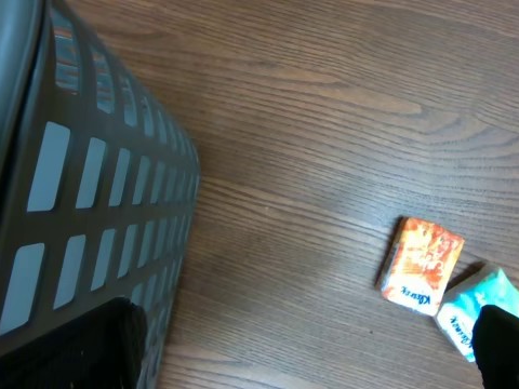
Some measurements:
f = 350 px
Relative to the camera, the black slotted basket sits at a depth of 0.123 m.
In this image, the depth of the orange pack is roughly 0.309 m.
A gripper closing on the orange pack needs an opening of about 0.055 m.
